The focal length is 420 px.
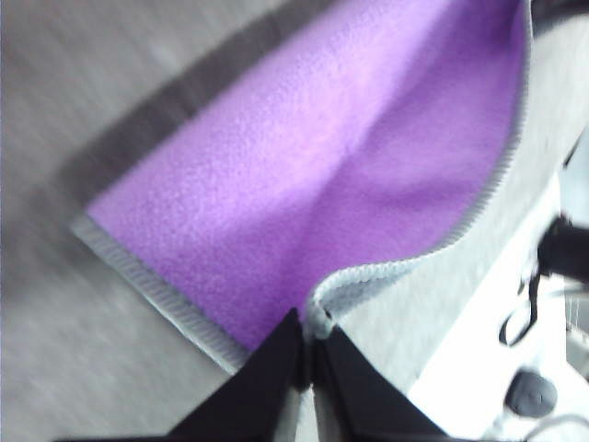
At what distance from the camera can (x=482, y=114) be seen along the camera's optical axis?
212mm

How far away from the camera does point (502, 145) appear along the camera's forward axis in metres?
0.204

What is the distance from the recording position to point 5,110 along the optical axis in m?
0.110

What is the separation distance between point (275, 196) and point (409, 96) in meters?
0.090

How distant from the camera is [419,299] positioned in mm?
293

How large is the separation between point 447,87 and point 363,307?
0.129 m

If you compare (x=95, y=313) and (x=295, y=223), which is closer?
(x=95, y=313)

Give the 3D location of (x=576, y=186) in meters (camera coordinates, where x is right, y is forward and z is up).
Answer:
(0.301, 0.468, 0.038)

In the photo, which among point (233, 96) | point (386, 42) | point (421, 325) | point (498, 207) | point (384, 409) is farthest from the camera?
point (498, 207)

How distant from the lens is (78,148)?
12.4cm

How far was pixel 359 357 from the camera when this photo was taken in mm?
93

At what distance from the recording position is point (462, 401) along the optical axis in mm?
401

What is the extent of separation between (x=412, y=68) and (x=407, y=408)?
172 millimetres

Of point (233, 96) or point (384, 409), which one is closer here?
point (384, 409)

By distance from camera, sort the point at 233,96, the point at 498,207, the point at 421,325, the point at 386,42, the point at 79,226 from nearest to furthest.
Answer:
the point at 79,226
the point at 233,96
the point at 386,42
the point at 421,325
the point at 498,207

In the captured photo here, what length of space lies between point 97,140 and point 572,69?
0.407m

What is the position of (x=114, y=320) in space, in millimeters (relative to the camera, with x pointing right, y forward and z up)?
(-66, 145, -35)

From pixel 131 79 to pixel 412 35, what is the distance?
0.446 ft

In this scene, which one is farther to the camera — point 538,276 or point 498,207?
point 538,276

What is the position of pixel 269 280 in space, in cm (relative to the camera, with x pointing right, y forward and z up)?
(-1.4, 15.9, -2.3)

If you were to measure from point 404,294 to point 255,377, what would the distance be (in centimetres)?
20.7

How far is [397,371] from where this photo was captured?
0.297 m

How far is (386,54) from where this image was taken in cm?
19.5
